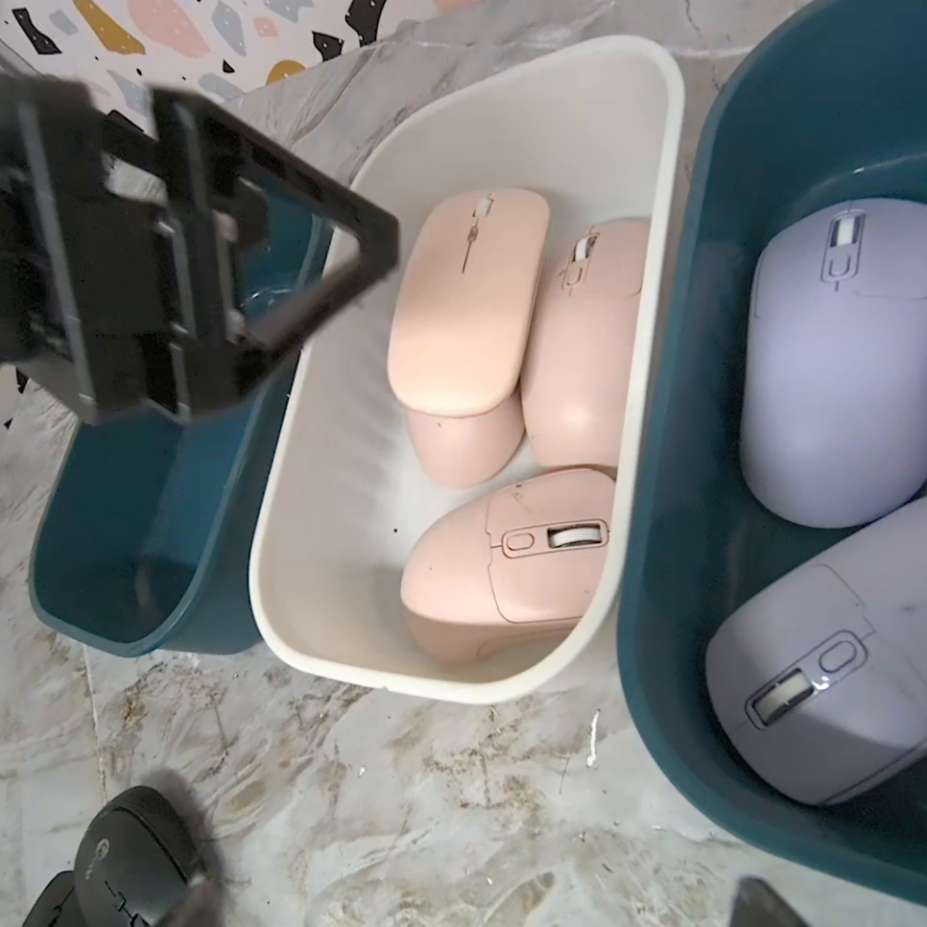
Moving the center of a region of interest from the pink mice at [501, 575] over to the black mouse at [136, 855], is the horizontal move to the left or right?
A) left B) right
A)
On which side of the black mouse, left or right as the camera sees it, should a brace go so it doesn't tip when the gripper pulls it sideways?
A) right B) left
A)
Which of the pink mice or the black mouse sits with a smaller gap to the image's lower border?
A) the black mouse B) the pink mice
A)
